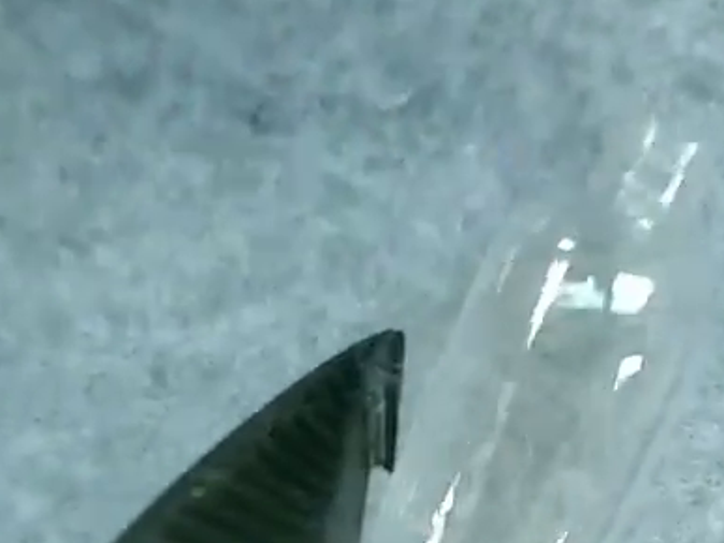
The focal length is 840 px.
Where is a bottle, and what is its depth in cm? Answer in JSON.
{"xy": [549, 399], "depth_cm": 16.8}
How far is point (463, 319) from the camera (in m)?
0.162
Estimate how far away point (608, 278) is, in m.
0.161
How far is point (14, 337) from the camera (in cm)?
15.8
